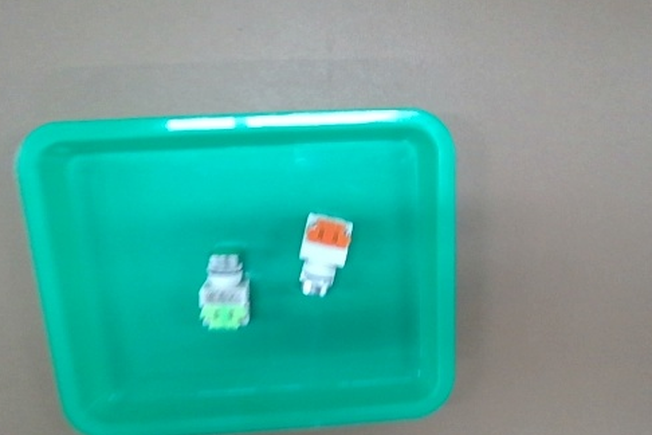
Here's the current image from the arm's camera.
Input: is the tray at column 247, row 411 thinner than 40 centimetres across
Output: yes
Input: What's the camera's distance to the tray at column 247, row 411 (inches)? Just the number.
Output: 17.8
